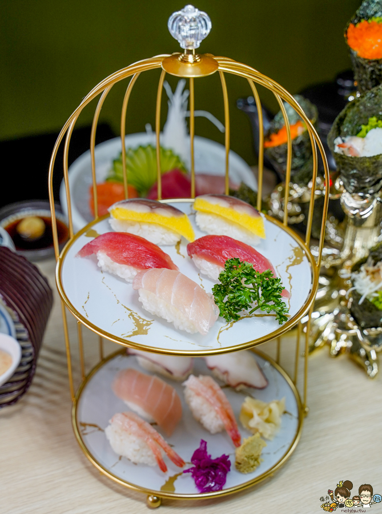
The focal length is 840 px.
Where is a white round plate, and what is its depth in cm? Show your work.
Pixel: (155, 330)
Endpoints: (64, 298), (310, 291)
Span in the image = sqrt((310 - 64)**2 + (298 - 291)**2) = 246 px
Physical span ~ 18.6 cm
Depth = focal length * physical span / span in the image = 840 * 18.6 / 246 = 63.5 cm
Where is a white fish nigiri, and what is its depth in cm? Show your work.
Pixel: (176, 299)
Endpoints: (136, 275), (213, 322)
Span in the image = sqrt((213 - 136)**2 + (322 - 275)**2) = 90 px
Physical span ~ 6.7 cm
Depth = focal length * physical span / span in the image = 840 * 6.7 / 90 = 62.5 cm
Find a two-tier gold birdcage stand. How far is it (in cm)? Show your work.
Pixel: (76, 242)
Endpoints: (169, 496), (193, 12)
Span in the image = sqrt((193 - 169)**2 + (496 - 12)**2) = 485 px
Physical span ~ 37.0 cm
Depth = focal length * physical span / span in the image = 840 * 37.0 / 485 = 64.1 cm
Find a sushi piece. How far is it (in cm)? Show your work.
Pixel: (224, 251)
Endpoints: (187, 247), (274, 268)
Span in the image = sqrt((274 - 187)**2 + (268 - 247)**2) = 89 px
Physical span ~ 7.0 cm
Depth = focal length * physical span / span in the image = 840 * 7.0 / 89 = 66.1 cm
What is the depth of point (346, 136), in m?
0.70
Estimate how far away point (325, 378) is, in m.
0.80
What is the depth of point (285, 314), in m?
0.61
